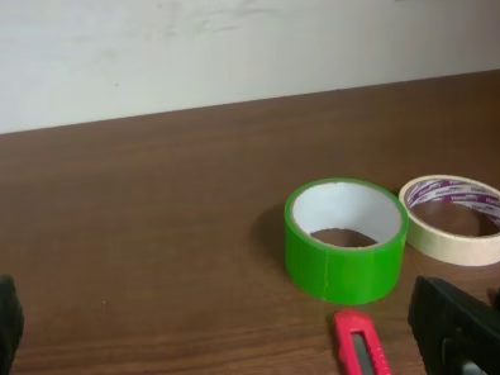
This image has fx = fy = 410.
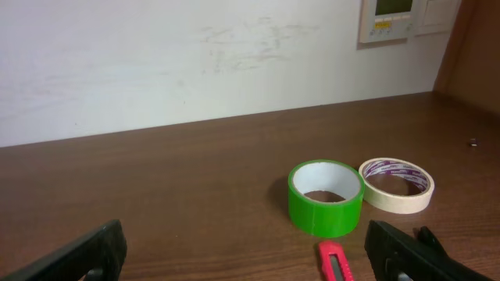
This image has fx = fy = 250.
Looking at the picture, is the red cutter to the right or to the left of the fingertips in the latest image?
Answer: Right.
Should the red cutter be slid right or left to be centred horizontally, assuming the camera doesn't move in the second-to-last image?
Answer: Left.
